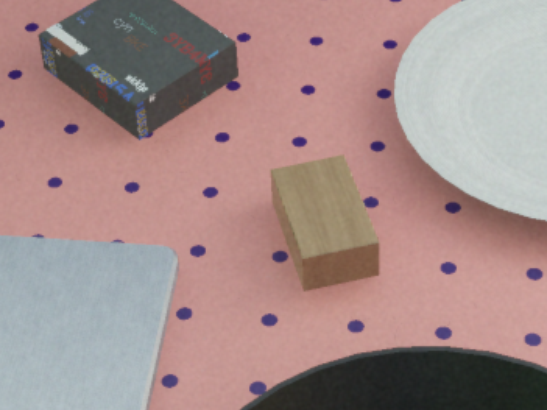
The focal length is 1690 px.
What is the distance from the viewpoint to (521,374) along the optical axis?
2.603 feet

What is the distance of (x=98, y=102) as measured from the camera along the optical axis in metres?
0.99

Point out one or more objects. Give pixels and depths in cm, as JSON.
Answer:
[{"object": "block", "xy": [324, 223], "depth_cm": 88.6}, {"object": "box", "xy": [139, 56], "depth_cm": 98.3}]

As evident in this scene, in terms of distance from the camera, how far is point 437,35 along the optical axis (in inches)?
39.47

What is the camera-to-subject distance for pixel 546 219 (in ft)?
2.92

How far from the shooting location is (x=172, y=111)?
98.1 centimetres
